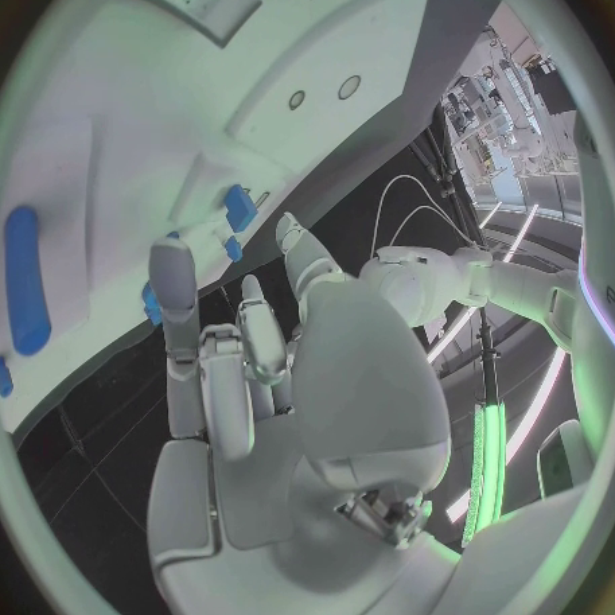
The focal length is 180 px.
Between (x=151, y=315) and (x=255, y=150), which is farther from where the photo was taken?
(x=151, y=315)

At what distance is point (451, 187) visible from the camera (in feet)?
1.496

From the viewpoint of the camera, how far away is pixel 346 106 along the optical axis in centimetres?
12.3

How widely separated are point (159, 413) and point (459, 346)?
3.612m

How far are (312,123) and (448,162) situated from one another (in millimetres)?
617

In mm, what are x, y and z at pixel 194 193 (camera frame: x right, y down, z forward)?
(-76, -62, 99)

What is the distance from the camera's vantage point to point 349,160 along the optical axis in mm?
275

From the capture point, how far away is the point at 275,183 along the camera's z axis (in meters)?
0.171

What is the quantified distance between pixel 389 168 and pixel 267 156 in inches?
23.24

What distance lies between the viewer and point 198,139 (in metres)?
0.073

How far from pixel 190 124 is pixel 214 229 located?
0.120 meters

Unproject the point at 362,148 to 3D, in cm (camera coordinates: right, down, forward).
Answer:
(9.5, -21.8, 25.7)

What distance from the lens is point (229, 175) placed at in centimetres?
11.3

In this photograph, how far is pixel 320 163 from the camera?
0.697 ft

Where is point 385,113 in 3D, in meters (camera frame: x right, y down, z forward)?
(0.108, -0.213, 0.180)

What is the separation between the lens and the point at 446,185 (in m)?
0.468

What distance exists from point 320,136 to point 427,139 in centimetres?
65.9

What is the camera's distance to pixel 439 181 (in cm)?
48.3

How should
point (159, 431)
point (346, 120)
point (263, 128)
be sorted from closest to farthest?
point (263, 128)
point (346, 120)
point (159, 431)

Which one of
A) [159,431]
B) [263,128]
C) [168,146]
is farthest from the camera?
[159,431]

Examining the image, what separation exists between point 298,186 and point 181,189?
0.586 ft

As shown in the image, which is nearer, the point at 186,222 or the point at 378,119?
the point at 186,222
